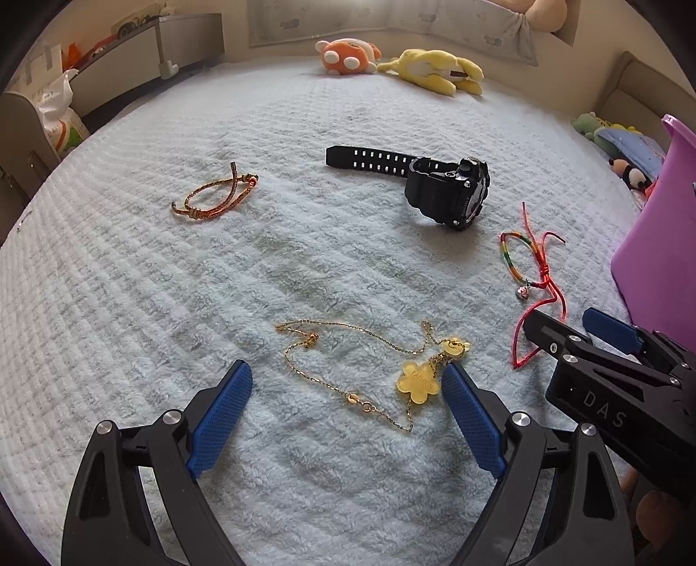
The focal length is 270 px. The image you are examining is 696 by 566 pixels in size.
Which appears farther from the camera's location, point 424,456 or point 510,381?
point 510,381

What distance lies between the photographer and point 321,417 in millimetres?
103

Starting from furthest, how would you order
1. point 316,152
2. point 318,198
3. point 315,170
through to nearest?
point 316,152 > point 315,170 > point 318,198

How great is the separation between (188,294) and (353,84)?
18.98 inches

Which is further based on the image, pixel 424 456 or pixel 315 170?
pixel 315 170

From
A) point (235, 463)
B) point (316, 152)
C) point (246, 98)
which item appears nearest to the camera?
point (235, 463)

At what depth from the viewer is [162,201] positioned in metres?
0.182

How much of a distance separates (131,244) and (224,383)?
0.156 meters

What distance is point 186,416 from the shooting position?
7.0 cm

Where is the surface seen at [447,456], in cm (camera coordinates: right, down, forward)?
(4.3, 7.2, 9.4)

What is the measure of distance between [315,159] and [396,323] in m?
0.169

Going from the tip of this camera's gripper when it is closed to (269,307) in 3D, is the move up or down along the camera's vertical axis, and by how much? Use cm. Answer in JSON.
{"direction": "up", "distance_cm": 2.7}

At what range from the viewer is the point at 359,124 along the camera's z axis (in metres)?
0.270

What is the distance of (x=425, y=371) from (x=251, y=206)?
0.154m

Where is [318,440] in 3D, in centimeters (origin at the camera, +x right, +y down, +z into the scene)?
(-1.3, 6.2, 9.8)

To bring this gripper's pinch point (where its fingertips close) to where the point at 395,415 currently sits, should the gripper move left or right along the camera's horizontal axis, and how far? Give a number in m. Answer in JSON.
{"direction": "right", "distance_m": 0.020}

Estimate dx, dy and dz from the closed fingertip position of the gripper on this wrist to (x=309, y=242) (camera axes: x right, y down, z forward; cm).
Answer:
(-2.3, -6.4, 2.6)

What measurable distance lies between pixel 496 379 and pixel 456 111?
17.29 inches

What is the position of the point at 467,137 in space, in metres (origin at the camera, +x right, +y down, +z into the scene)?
(0.156, -0.201, 0.282)

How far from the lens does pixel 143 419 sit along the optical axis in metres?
0.092

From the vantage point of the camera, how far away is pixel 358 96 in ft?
1.108

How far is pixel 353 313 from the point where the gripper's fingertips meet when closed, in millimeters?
24

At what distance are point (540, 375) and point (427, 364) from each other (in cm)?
7.3

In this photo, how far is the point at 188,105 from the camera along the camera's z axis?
350 mm

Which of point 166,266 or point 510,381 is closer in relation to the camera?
point 510,381

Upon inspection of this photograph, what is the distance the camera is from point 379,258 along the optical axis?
153 mm

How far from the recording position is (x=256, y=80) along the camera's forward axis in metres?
0.427
